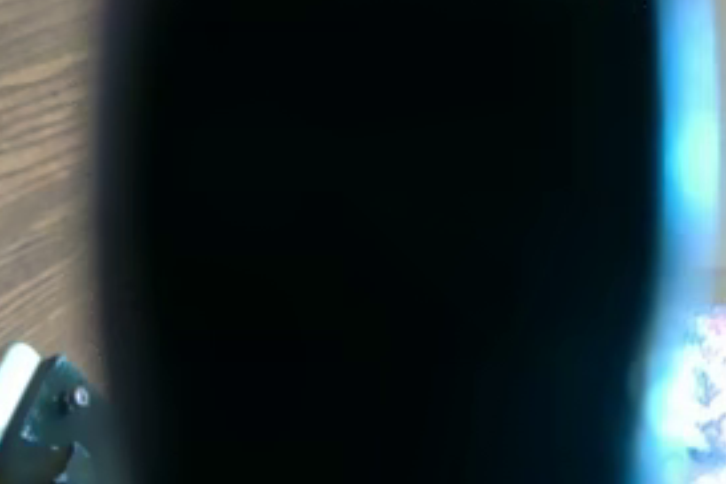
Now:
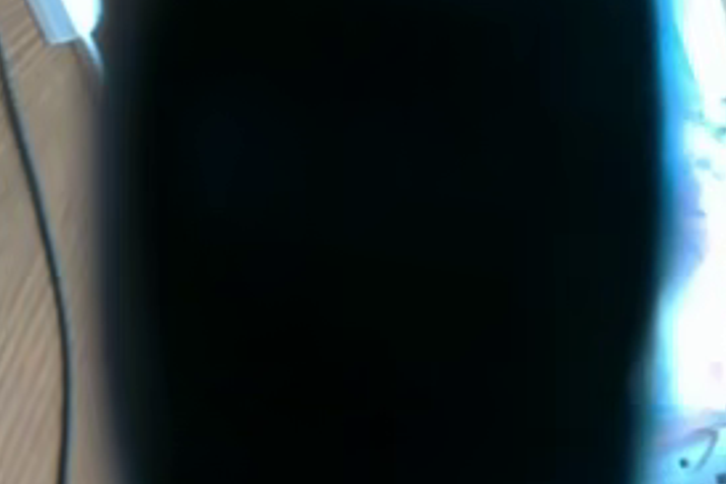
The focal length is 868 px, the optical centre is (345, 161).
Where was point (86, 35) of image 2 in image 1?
hidden
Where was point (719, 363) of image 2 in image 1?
out of view
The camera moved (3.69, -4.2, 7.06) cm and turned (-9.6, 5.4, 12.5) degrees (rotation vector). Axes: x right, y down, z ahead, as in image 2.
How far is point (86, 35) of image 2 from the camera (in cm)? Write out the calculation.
In image 1: hidden, so can't triangulate
Estimated depth: about 57.0 cm
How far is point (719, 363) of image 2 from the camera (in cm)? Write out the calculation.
In image 1: out of view, so can't triangulate
Estimated depth: about 118.4 cm
